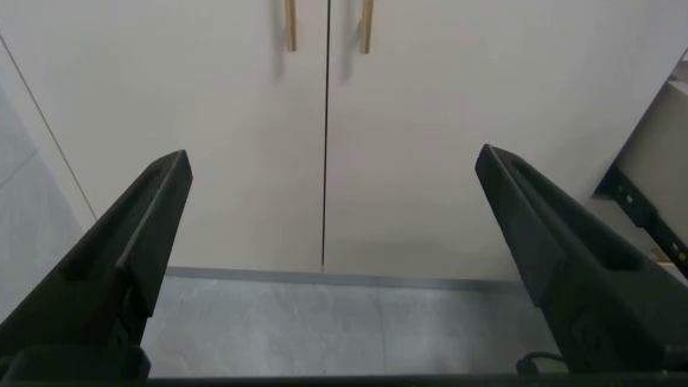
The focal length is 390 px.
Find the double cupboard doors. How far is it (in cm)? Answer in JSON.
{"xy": [464, 138], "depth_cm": 52.4}
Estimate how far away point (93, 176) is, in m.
0.596
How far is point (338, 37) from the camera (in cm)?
44.0
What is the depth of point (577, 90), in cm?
47.1
